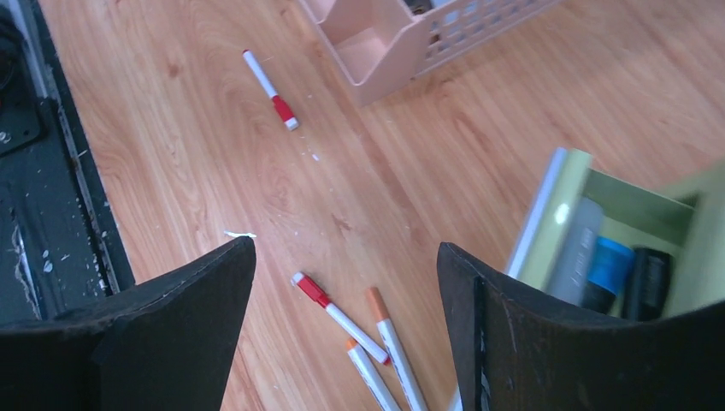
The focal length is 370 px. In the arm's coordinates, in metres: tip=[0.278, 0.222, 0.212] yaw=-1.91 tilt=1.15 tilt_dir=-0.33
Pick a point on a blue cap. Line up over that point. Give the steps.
Blue cap: at (612, 260)
Spot straight below the gripper: (359, 281)
Gap right in the image ≈ 0.168 m
Gap up in the image ≈ 0.004 m
Image right, in the arm's axes = (cos(yaw), sin(yaw)) = (cos(-1.91), sin(-1.91)) = (-0.333, -0.943)
Image up, in the arm's axes = (-sin(yaw), cos(yaw)) = (0.943, -0.333)
Move = gap right · image right + gap up · image up = 0.168 · (-0.333, -0.943) + 0.004 · (0.943, -0.333) = (-0.052, -0.160) m
Goal = tip + move = (0.278, 0.222) + (-0.052, -0.160) = (0.226, 0.062) m
Distance to move = √((-0.052)² + (-0.160)²) = 0.168 m
Lined up before moving (within 0.02 m)? 0.168 ≥ 0.02, so no
